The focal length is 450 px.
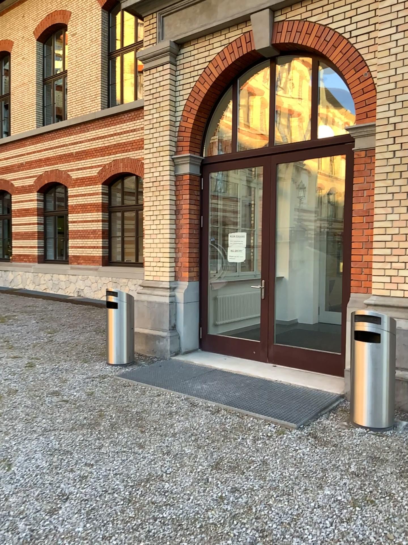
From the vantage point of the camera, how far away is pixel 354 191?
16.1 ft

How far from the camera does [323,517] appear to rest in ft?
8.83

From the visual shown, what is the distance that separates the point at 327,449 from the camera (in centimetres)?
354

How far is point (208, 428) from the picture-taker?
3926 mm

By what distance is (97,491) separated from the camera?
2955 mm

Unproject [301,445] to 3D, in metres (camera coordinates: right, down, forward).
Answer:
(0.79, 1.43, 3.61)

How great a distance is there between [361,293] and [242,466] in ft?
7.84

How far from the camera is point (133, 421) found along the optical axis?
4047mm

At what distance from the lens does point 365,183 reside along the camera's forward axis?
4.81m

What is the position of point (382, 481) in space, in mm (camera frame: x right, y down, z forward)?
(1225, 1462, 3076)

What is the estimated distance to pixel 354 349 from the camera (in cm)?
400

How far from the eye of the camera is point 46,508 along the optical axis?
2.76 meters

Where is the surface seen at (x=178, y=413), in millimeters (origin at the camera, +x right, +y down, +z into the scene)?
(-232, 1378, 4246)

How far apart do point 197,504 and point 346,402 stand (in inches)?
84.8
